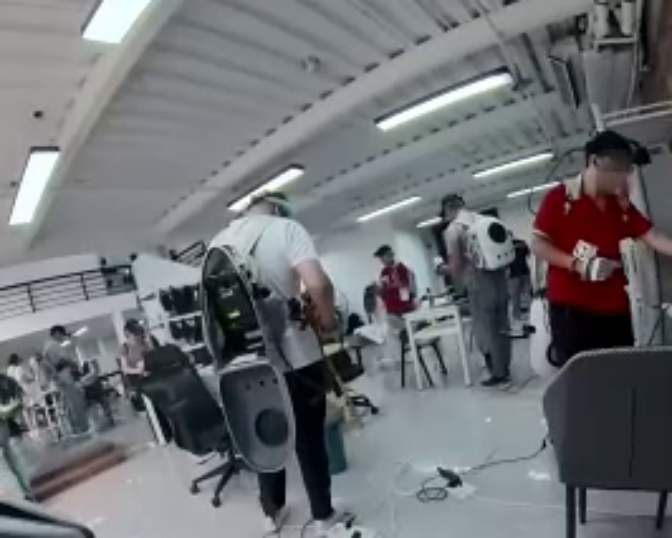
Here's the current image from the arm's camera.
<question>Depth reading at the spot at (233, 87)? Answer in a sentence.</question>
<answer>It's about 3.00 meters away.</answer>
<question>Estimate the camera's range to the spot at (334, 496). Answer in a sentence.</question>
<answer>The camera is 1.82 meters from the spot at (334, 496).</answer>
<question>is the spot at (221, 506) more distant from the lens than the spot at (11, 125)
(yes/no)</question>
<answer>no</answer>
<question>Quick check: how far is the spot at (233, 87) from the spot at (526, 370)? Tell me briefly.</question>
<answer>~3.43 meters</answer>
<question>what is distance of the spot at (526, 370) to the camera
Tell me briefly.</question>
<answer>Roughly 3.28 meters.</answer>
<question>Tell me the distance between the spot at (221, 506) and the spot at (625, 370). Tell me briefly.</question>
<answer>Estimated: 2.20 meters.</answer>
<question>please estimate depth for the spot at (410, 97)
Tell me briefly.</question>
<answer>3.74 meters or so.</answer>
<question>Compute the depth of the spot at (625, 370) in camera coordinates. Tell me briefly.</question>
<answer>Approximately 0.70 meters.</answer>
